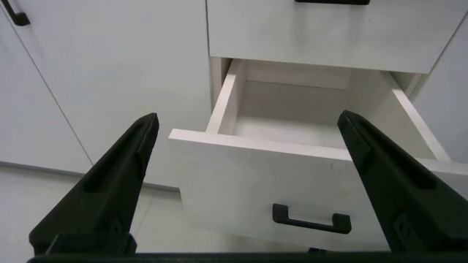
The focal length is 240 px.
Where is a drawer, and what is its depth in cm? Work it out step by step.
Location: (387, 35)
Opposite edges: (209, 36), (450, 36)
Apparent size = 450 - 209 = 241 px
True size ≈ 36.6 cm
Depth = focal length × true size / apparent size = 240 × 36.6 / 241 = 36.4 cm
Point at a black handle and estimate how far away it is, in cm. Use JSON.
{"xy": [340, 227], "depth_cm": 32.2}
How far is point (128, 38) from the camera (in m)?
0.431
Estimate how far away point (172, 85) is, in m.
0.479
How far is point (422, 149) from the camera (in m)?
0.342
